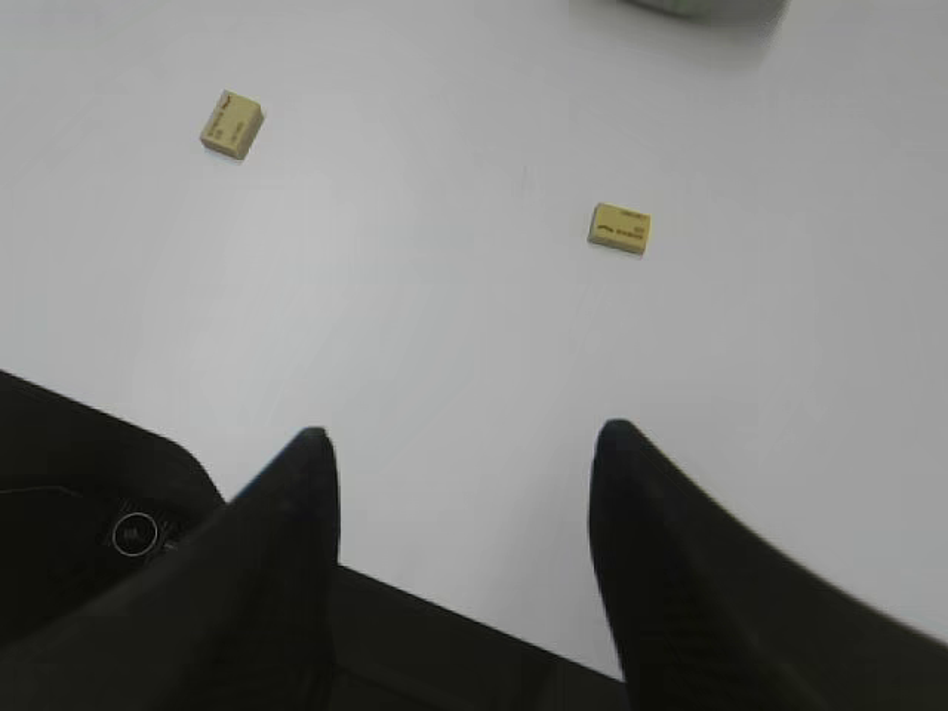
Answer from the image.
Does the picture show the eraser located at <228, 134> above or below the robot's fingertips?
In the picture, the eraser located at <228, 134> is above the robot's fingertips.
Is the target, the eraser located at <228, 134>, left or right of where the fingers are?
Hmm, left.
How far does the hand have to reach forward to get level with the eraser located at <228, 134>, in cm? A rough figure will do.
31 cm more.
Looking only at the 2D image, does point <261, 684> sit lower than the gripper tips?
Yes.
